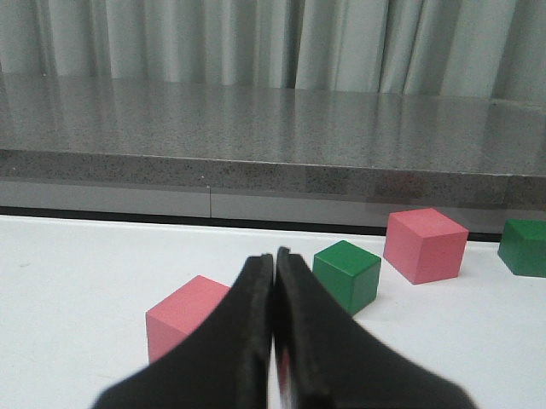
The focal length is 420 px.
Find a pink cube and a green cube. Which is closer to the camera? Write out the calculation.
Pink cube: at (425, 243), depth ≈ 44.2 cm
Green cube: at (345, 268), depth ≈ 39.4 cm
Compare the depths: 39.4 < 44.2
Closer to the camera: green cube
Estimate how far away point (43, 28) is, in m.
1.118
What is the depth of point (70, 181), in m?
0.553
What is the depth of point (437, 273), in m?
0.464
